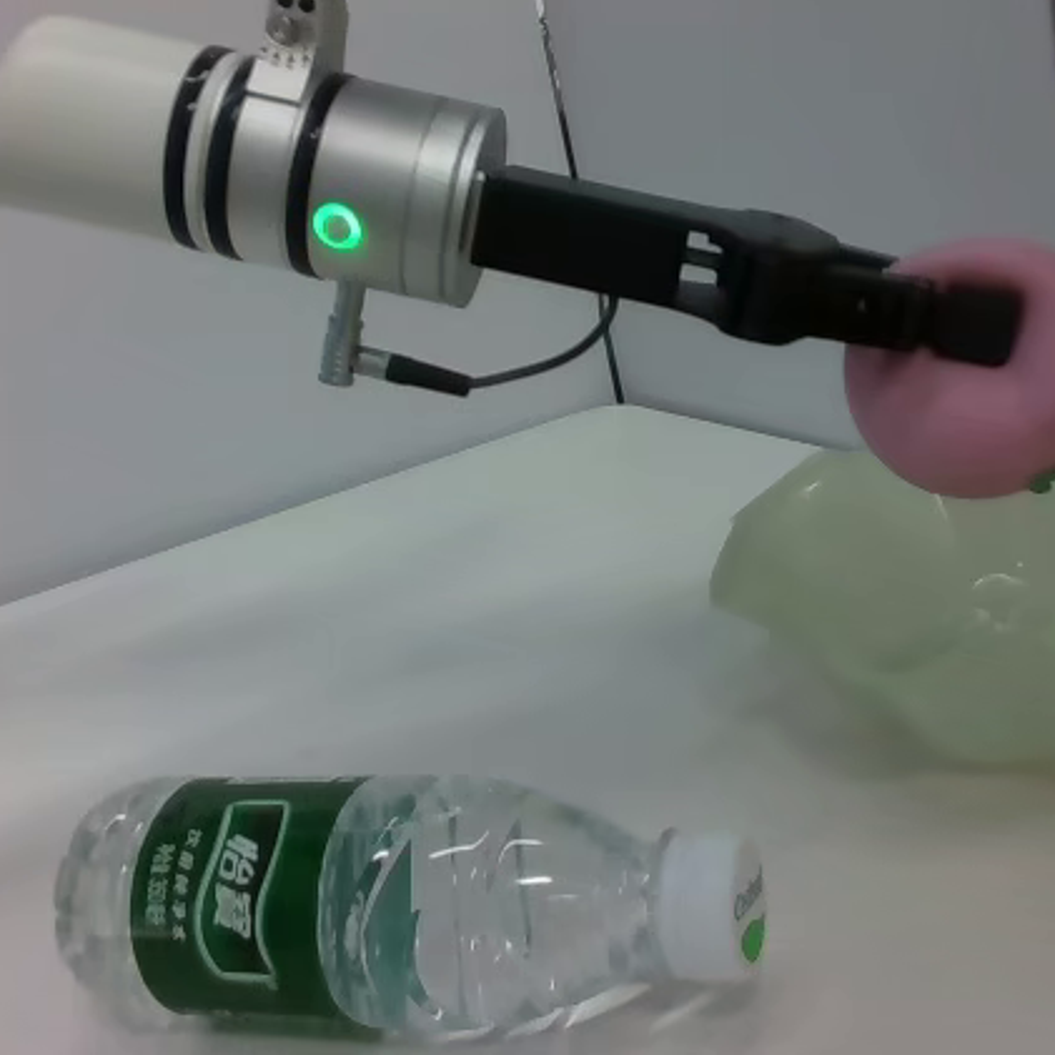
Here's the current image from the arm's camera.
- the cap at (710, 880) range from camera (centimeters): 34
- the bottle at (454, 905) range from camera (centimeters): 35
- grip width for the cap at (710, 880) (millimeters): 25
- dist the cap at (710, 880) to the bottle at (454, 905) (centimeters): 6
